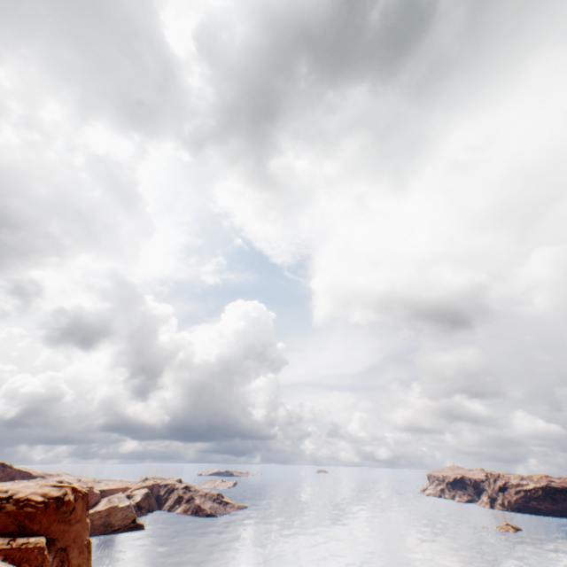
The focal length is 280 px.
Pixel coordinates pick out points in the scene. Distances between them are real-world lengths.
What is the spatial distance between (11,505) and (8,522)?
5.25 ft

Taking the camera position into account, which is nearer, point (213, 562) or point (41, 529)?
point (41, 529)

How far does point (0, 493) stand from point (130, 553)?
60.5 metres

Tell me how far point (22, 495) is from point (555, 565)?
11594cm

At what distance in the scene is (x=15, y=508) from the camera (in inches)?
1320

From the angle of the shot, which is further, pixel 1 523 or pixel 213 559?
pixel 213 559

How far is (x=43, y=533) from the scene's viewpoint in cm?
3388

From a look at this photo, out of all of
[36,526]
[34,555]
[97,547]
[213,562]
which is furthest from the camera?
[97,547]

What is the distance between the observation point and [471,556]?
7600cm

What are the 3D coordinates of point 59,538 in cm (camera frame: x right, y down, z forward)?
(-2772, 3156, 3512)

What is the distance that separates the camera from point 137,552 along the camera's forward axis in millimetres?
74688

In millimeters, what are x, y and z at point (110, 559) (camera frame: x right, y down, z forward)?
(-42689, 68019, 69875)

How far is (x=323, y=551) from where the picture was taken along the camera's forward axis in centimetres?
7781

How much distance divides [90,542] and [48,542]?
978 cm

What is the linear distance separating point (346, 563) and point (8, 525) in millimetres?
73526

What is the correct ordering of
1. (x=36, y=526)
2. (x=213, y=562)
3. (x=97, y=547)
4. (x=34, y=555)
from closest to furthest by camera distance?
1. (x=34, y=555)
2. (x=36, y=526)
3. (x=213, y=562)
4. (x=97, y=547)

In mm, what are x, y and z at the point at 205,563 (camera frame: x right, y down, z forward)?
(-18858, 67442, 68188)

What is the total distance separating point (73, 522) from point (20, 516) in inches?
296

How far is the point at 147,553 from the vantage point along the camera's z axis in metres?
74.2

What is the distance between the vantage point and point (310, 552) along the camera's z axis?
7706cm

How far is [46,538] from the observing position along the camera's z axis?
33.8 metres

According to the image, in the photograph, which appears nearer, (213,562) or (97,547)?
(213,562)

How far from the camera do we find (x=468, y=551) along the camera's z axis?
79812mm
